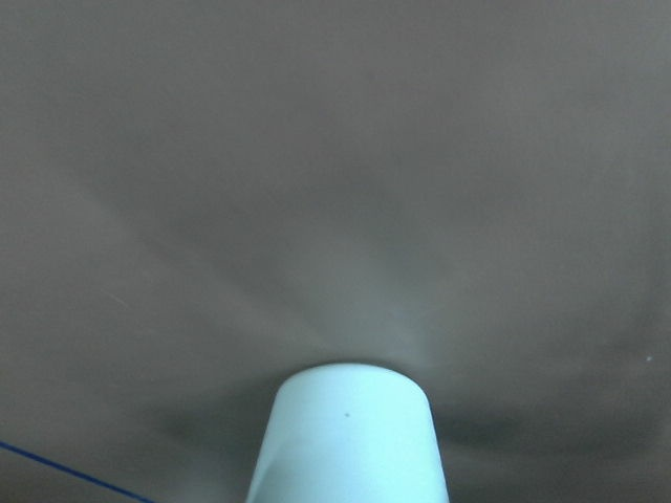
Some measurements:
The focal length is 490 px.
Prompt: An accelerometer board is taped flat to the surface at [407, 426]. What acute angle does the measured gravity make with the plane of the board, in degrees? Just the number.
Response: 8

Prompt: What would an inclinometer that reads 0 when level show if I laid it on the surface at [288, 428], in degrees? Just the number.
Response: 82

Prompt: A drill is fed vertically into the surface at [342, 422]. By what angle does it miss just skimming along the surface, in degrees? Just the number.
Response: 4

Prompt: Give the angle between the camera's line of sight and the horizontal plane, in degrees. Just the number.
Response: 41

